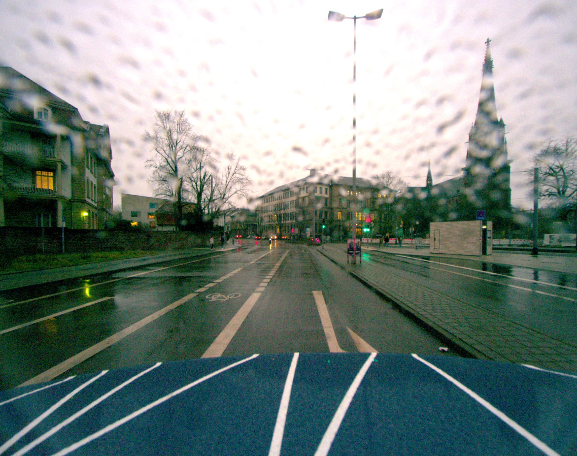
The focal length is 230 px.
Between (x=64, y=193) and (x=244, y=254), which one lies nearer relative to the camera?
(x=244, y=254)

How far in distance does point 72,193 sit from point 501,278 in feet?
143

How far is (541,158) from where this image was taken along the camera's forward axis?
4118cm

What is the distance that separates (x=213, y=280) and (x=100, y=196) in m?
45.1

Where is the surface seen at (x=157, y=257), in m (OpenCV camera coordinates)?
(-10.16, 2.36, 18.26)

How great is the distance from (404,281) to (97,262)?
56.1 ft

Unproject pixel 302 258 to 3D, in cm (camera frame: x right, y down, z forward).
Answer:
(112, 231, 1713)

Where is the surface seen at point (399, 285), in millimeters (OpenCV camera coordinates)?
(3416, 1753, 6826)

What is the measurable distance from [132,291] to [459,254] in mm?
21715

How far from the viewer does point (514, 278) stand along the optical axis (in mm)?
8674

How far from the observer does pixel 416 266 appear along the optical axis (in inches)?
490

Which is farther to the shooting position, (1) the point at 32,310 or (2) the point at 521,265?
(2) the point at 521,265

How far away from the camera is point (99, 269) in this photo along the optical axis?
40.3 feet

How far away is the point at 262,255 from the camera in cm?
1999

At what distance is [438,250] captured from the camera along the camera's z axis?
1935 cm

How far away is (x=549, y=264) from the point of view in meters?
13.3

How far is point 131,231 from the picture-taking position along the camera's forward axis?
25.3 m

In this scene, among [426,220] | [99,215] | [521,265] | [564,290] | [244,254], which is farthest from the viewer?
[426,220]

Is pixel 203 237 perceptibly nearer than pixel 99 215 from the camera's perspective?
Yes

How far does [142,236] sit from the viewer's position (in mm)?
26157

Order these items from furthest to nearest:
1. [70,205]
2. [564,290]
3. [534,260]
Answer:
[70,205] > [534,260] > [564,290]

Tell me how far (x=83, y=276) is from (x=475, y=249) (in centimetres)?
2442

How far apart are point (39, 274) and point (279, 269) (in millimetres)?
10707
